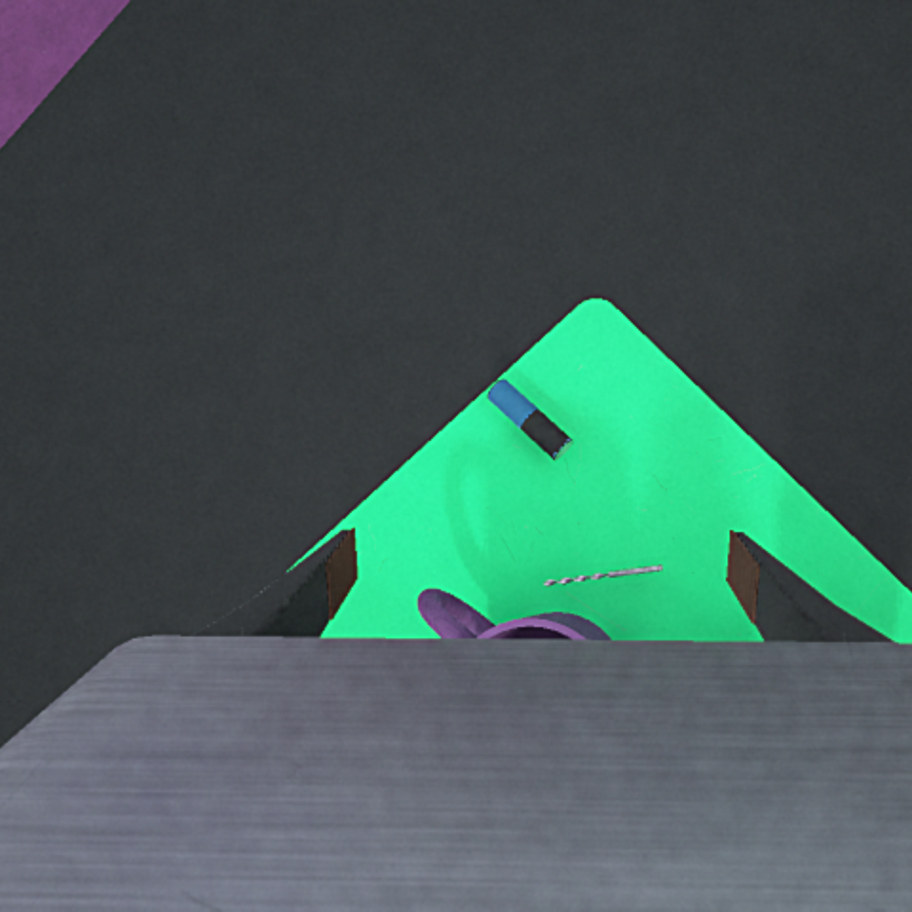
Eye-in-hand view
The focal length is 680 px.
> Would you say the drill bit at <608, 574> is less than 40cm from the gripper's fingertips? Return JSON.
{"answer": true}
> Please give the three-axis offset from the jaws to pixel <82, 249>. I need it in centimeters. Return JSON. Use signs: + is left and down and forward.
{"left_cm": 29.5, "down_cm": -8.2, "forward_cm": 29.6}
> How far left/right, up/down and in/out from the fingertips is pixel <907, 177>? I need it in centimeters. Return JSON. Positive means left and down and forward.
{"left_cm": -19.0, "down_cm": -11.6, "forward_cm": 23.0}
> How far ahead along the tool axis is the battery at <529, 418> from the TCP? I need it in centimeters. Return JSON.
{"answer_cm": 18.8}
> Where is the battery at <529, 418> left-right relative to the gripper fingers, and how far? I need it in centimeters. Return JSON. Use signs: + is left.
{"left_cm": 0.7}
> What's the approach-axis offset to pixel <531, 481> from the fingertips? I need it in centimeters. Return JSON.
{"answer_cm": 18.7}
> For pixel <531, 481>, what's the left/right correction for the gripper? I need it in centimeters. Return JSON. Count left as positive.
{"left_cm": 0.6}
